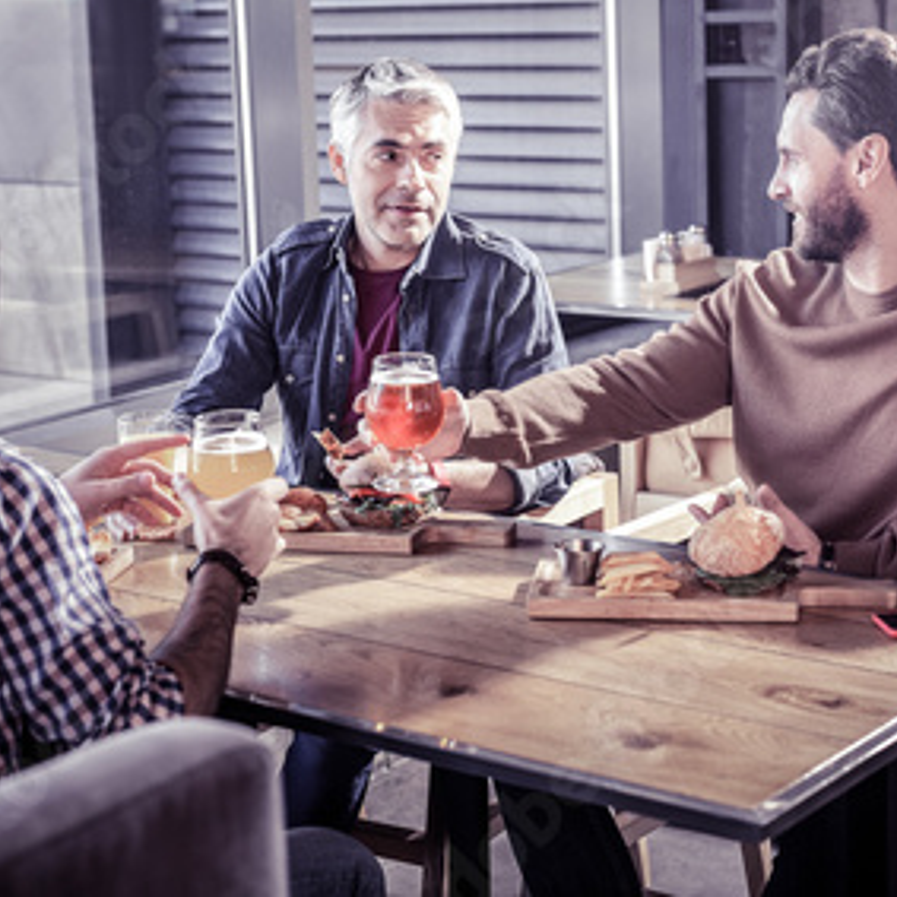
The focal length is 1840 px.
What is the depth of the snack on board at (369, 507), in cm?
239.8
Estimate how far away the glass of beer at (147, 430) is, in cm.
242.6
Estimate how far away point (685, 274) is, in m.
4.527
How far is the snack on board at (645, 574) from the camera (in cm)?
205.7
